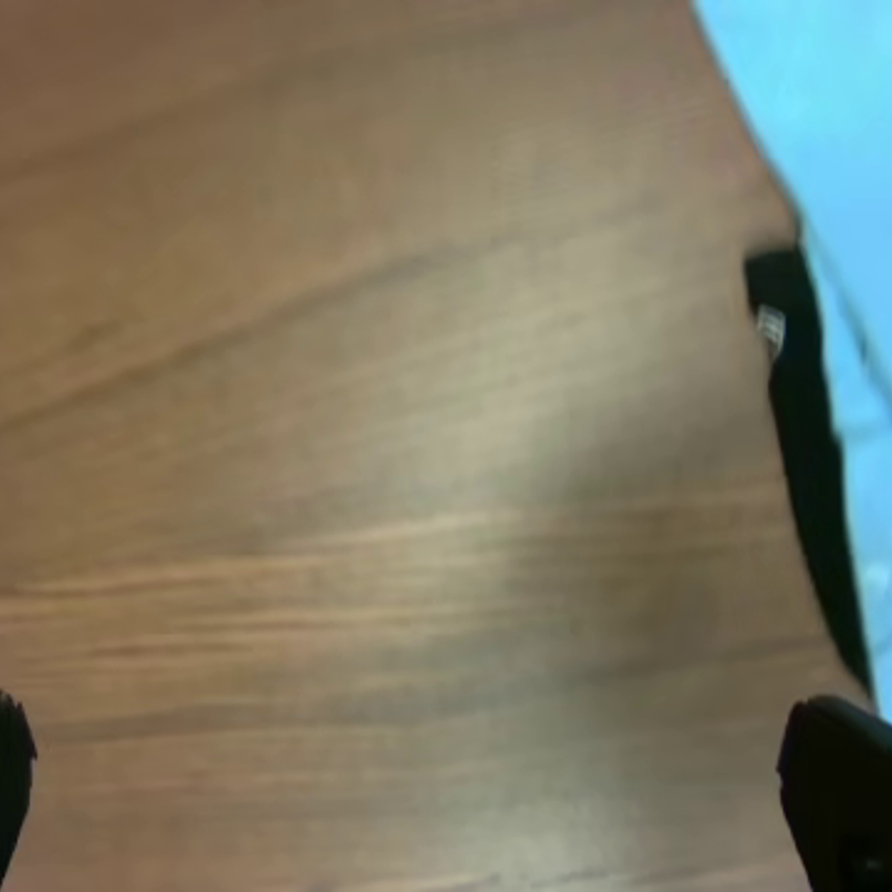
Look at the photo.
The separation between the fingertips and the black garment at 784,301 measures 280 mm.
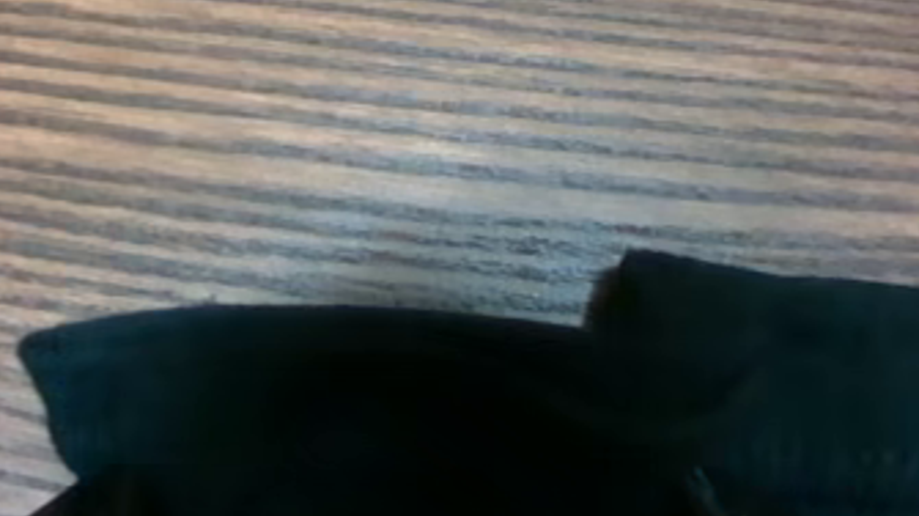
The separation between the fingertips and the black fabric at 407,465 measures 6 mm.
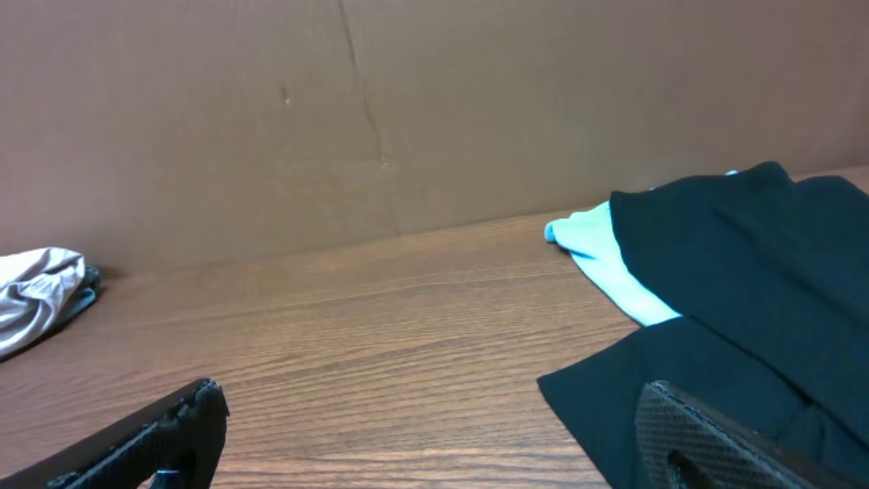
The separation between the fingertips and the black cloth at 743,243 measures 418 mm.
